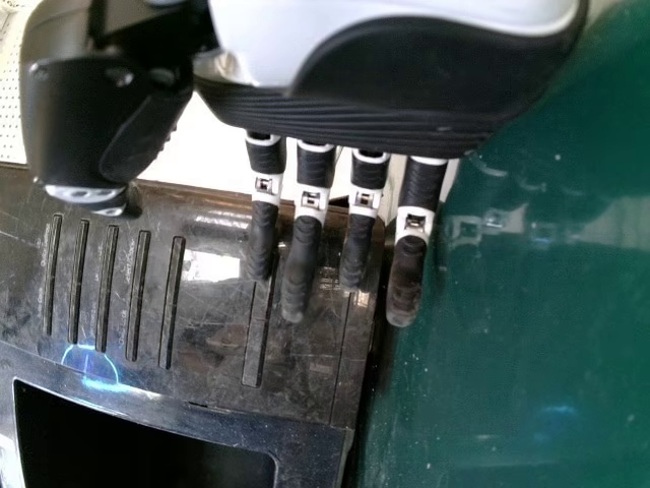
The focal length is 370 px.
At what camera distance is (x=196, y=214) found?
0.289ft

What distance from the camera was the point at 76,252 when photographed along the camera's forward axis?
0.083 m

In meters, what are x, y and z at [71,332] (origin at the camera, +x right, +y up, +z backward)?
(-0.075, -0.032, -0.084)

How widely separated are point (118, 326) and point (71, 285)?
0.017 meters

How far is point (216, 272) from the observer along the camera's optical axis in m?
0.088

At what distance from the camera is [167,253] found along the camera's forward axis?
0.283 ft

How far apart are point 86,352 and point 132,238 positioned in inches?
1.73

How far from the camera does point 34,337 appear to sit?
86mm

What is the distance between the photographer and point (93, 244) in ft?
0.275

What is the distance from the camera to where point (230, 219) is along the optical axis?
89 mm

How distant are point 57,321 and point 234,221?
0.195ft

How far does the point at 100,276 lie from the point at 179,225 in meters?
0.026

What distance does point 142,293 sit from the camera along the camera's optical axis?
85mm

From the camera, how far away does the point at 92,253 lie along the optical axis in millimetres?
84

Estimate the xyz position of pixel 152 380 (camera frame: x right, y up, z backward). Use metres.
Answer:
(-0.056, -0.049, -0.097)

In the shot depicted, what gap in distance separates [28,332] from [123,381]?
0.110ft

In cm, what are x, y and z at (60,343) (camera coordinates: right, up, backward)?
(-8.7, -3.8, -9.1)
